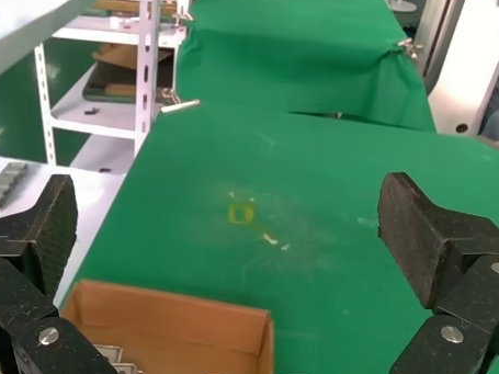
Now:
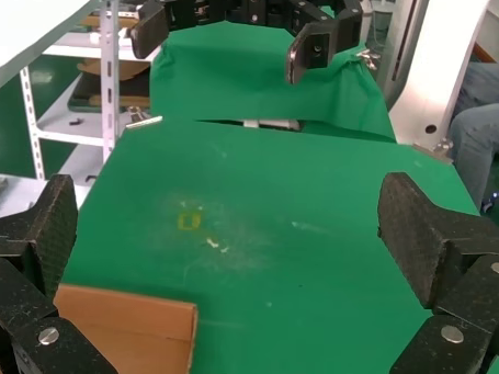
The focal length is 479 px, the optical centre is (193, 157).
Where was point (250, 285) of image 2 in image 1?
[320, 289]
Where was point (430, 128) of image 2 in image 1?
[461, 128]
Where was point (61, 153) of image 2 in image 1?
[74, 144]
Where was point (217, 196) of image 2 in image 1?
[270, 187]
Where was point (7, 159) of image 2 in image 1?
[18, 148]
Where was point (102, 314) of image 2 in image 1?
[154, 320]
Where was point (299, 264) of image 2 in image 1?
[373, 266]
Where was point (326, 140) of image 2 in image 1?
[381, 130]
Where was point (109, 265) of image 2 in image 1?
[154, 262]
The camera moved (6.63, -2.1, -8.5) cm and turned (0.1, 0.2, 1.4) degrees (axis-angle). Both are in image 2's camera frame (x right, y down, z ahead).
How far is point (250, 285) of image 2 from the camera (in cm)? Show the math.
In image 1: (320, 289)
Lens distortion: small
Corrected for the turn = (320, 289) rotated by (-0.1, -0.2, -1.4) degrees = (321, 287)
Parallax in x = 321 - 250 = 71 px
Pixels from centre = 321 - 193 = 128 px
Depth = (focal length · move right - pixels from centre · move ahead) / parallax = (479 · 6.63 - 128 · (-8.5)) / 71 = (3175.77 - (-1088)) / 71 = 4263.77 / 71 = 60.1 cm
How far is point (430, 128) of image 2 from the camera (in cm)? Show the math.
In image 1: (461, 128)
Lens distortion: small
Corrected for the turn = (461, 128) rotated by (-0.1, -0.2, -1.4) degrees = (458, 122)
Parallax in x = 458 - 430 = 28 px
Pixels from centre = 458 - 193 = 265 px
Depth = (focal length · move right - pixels from centre · move ahead) / parallax = (479 · 6.63 - 265 · (-8.5)) / 28 = (3175.77 - (-2252.5)) / 28 = 5428.27 / 28 = 193.9 cm
